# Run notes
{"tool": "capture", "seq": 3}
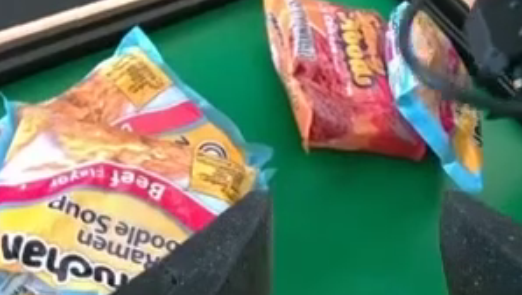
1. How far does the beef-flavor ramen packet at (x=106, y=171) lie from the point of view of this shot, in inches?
10.7
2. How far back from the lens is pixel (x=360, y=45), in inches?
17.9
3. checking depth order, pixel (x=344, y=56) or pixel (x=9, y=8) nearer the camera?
pixel (x=344, y=56)
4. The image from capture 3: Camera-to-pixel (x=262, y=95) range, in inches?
17.2
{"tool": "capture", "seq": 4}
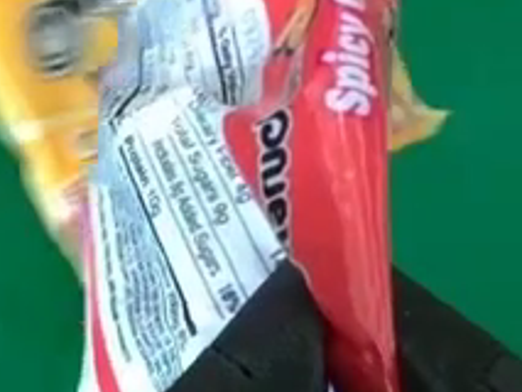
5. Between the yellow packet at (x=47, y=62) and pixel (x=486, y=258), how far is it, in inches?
8.0
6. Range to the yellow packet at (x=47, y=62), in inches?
8.6
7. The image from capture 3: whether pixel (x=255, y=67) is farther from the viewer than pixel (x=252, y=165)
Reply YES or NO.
YES.
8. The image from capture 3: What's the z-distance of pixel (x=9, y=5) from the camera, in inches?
56.9
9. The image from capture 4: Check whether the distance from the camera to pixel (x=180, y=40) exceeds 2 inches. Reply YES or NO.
YES.
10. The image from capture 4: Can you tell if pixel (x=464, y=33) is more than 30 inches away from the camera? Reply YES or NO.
NO.
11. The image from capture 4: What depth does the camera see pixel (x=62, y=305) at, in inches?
10.1
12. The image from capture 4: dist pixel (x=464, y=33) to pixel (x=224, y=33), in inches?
9.5
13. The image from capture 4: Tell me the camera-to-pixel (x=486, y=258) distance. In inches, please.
13.2
